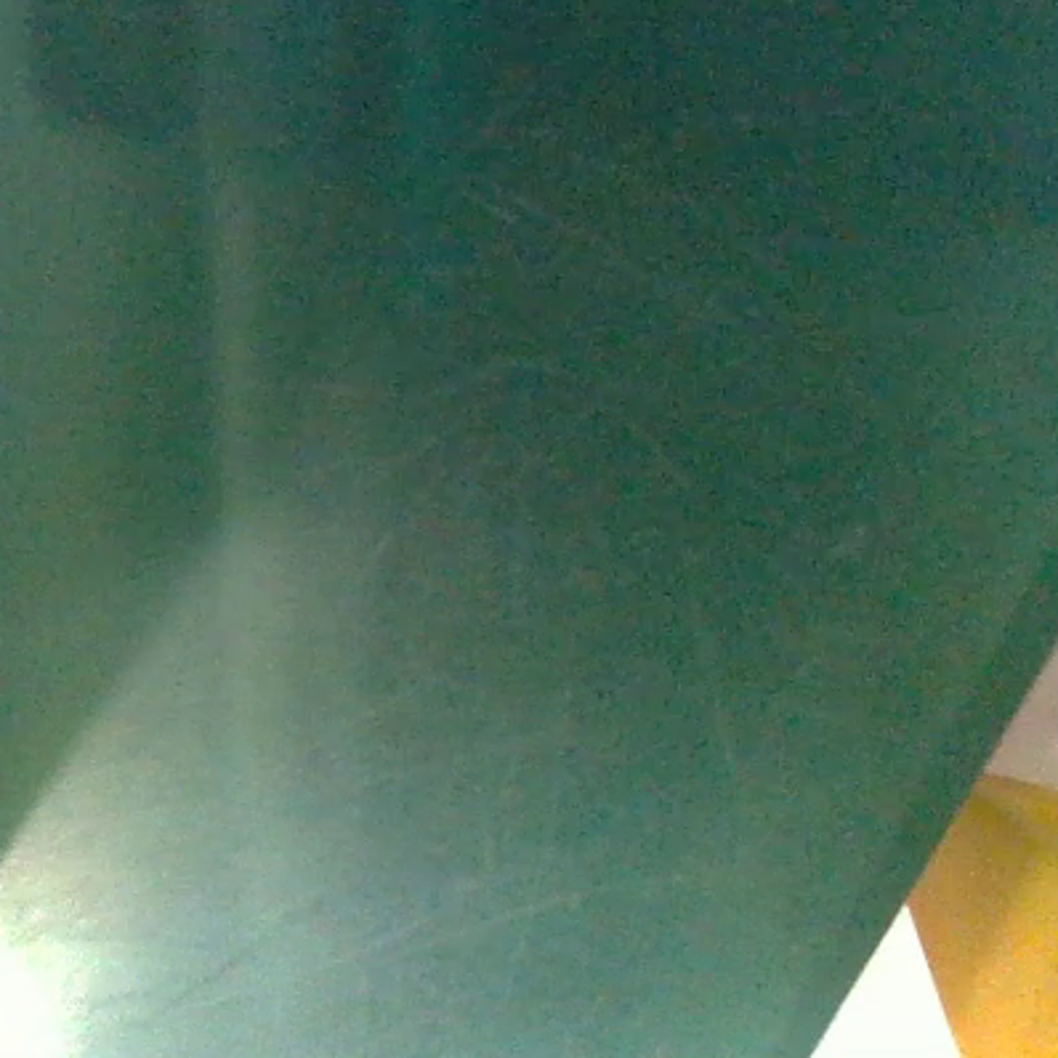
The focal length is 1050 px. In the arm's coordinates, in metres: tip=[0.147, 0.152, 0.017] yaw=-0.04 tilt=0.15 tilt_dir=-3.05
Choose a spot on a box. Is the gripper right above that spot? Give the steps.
Box: at (578, 315)
Where the gripper would land: (428, 804)
Error right in the picture ≈ 0.011 m
Error up in the picture ≈ 0.046 m
Picture right, in the arm's axes = (cos(yaw), sin(yaw)) = (cos(-0.04), sin(-0.04)) = (0.999, -0.040)
Picture up, in the arm's axes = (-sin(yaw), cos(yaw)) = (0.040, 0.999)
Move = error right · picture right + error up · picture up = 0.011 · (0.999, -0.040) + 0.046 · (0.040, 0.999) = (0.013, 0.046) m
Goal = tip + move = (0.147, 0.152) + (0.013, 0.046) = (0.160, 0.198) m
Length of the move = √(0.013² + 0.046²) = 0.048 m
Lined up (within 0.02 m)? 0.048 ≥ 0.02, so no
